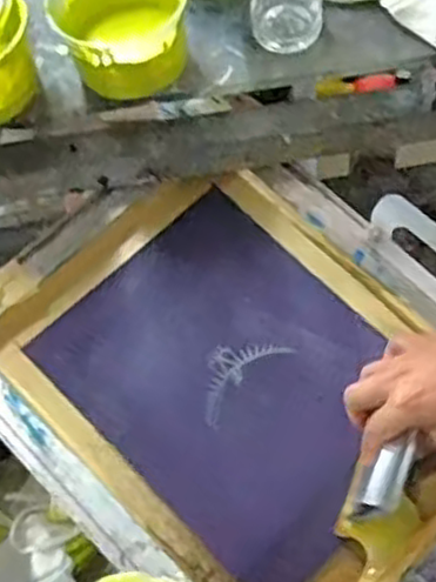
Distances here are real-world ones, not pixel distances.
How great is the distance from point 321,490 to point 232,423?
0.10 metres

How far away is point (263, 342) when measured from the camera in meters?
0.76

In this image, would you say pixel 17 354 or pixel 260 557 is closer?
pixel 260 557

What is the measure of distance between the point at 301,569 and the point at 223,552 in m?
0.07

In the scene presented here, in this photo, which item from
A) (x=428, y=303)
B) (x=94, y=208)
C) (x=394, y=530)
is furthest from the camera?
(x=94, y=208)

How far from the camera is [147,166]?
32.02 inches

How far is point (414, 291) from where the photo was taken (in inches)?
29.35

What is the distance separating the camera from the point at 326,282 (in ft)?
2.59

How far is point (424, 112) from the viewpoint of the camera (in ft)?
2.57

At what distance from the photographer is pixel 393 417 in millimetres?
572

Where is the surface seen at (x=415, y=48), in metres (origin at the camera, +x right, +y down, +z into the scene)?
(0.174, -0.211, 0.748)

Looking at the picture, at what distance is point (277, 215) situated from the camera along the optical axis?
2.676ft

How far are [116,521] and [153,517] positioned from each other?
0.118 ft

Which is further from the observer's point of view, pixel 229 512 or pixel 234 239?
pixel 234 239

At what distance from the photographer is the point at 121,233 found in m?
0.82

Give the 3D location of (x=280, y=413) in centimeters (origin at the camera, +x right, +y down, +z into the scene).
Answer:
(5.6, 11.0, 74.1)

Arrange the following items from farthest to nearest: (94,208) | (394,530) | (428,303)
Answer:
(94,208) → (428,303) → (394,530)

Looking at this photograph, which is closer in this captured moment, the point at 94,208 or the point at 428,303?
the point at 428,303

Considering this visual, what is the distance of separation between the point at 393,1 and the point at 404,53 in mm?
51

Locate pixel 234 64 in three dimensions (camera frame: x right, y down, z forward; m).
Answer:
(0.016, -0.198, 0.761)

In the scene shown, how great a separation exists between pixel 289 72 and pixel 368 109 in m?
0.09

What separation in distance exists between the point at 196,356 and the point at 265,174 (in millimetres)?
189

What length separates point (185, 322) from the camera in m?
0.78
